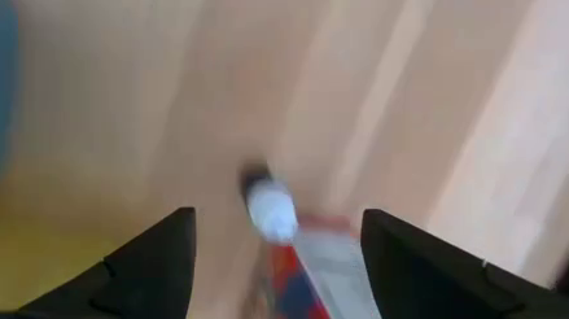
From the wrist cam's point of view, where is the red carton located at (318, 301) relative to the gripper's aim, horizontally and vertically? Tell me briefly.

That's 0.6 inches to the right and 1.6 inches down.

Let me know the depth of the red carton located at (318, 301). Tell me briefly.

The camera is 5.7 inches from the red carton located at (318, 301).

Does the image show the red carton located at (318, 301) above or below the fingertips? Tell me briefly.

The red carton located at (318, 301) appears below the fingertips in the image.

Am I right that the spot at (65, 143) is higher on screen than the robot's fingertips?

Yes.

